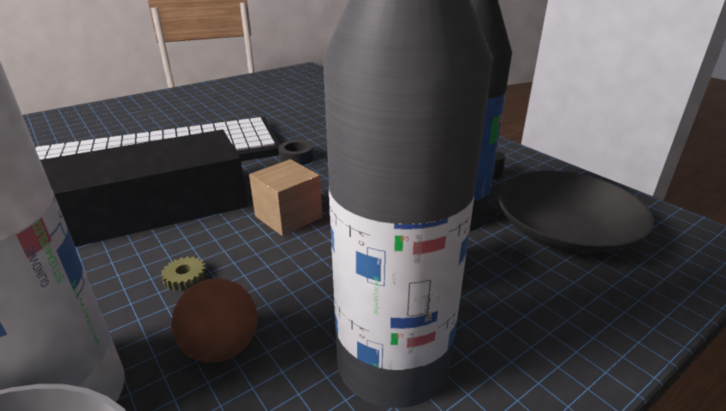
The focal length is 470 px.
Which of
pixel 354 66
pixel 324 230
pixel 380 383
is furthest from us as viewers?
pixel 324 230

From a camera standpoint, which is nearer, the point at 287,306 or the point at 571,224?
the point at 287,306

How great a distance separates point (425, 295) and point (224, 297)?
151 mm

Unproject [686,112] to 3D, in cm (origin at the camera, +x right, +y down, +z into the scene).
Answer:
(102.0, -29.3, 147.8)

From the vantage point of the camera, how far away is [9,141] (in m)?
0.234

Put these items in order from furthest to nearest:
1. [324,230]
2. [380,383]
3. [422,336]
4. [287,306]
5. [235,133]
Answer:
1. [235,133]
2. [324,230]
3. [287,306]
4. [380,383]
5. [422,336]

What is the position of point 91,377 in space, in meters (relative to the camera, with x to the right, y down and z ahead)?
(-0.178, 0.112, 0.307)

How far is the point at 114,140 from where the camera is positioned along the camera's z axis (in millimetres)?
689

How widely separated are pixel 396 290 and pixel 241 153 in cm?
44.9

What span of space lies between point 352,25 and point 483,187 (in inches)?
12.18

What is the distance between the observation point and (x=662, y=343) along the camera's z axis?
378 millimetres

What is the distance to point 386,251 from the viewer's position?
259 millimetres

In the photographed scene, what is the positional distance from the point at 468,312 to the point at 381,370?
0.127 meters

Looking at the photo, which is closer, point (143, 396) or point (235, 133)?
point (143, 396)

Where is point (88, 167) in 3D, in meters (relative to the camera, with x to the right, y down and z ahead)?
(-0.296, -0.041, 0.506)

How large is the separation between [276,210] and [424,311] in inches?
10.01

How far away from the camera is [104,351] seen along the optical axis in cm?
32.0

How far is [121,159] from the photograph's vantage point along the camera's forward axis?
52.2 centimetres

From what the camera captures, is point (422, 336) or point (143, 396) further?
point (143, 396)

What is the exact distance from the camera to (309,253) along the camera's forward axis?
0.482m

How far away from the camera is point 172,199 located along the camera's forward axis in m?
0.514

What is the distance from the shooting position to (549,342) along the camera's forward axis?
0.379 m

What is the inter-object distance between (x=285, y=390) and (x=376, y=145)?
209 mm
